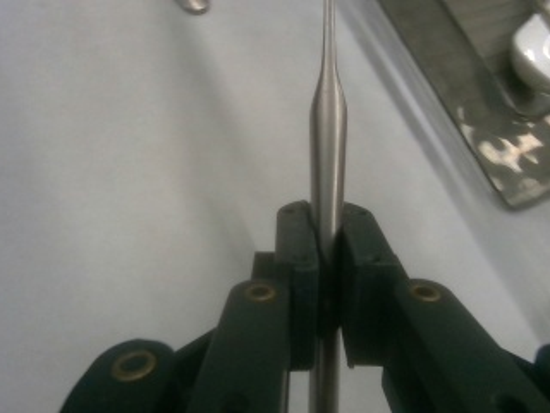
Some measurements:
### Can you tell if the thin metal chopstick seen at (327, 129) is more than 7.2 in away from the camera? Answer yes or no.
no

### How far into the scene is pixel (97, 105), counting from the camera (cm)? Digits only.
14.4

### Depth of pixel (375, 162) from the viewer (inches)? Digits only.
6.6

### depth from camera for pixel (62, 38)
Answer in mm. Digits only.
149

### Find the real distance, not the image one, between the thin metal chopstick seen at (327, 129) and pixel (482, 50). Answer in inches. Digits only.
6.9

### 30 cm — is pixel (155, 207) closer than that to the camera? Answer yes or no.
yes

